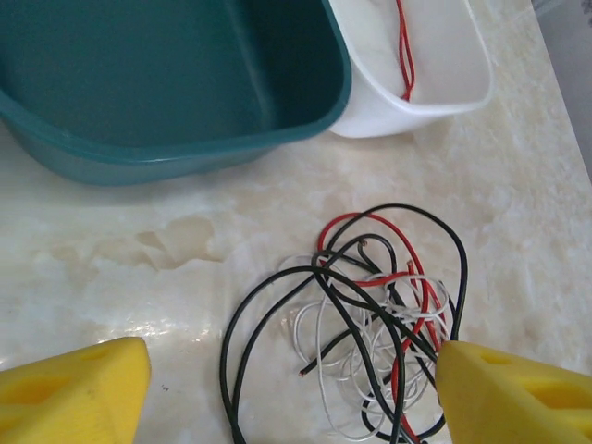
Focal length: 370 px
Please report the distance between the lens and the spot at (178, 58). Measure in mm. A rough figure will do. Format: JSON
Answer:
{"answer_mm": 210}
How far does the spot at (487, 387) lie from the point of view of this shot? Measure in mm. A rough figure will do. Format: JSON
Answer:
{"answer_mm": 72}
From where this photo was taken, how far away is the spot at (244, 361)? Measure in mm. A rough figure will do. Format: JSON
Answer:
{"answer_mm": 188}
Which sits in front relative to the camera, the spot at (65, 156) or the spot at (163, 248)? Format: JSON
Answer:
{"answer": "spot at (65, 156)"}
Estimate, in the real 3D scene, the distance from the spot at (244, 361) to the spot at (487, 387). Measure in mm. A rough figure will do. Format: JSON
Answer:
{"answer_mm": 137}
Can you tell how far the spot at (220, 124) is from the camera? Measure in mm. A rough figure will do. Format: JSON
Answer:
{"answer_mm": 214}
